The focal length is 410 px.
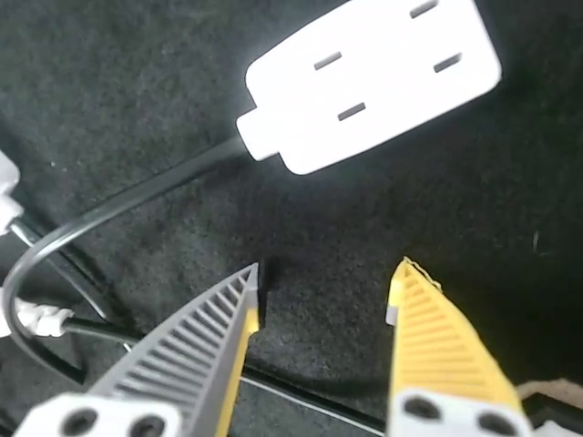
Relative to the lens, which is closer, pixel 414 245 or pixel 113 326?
pixel 414 245

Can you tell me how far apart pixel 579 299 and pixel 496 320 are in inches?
0.87

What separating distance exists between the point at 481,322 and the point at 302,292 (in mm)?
52

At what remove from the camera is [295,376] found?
136mm

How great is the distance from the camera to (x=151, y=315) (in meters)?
0.14

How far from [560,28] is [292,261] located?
91 millimetres

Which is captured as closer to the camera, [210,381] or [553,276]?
[210,381]

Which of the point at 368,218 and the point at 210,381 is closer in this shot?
the point at 210,381

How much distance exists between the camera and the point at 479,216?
11.3 cm

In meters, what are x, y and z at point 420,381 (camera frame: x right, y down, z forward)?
(0.027, 0.033, 0.083)

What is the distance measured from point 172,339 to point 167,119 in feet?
0.21

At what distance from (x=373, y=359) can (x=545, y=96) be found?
3.44 inches

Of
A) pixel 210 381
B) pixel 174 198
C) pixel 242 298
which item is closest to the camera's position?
pixel 210 381

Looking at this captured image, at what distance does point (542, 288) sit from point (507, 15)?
7.2 centimetres

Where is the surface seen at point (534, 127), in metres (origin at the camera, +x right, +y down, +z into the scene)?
(0.064, -0.022, 0.105)

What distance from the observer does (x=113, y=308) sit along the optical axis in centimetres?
14.1

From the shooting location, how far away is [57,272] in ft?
0.46

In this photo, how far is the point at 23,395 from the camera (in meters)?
0.16

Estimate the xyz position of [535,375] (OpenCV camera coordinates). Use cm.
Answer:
(7.5, 4.8, 12.2)

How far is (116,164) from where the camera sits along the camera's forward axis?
5.02 inches

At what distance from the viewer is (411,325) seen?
9.8cm

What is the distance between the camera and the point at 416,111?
9.1 cm

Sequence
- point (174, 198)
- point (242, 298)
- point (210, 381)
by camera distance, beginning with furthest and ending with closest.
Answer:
1. point (174, 198)
2. point (242, 298)
3. point (210, 381)
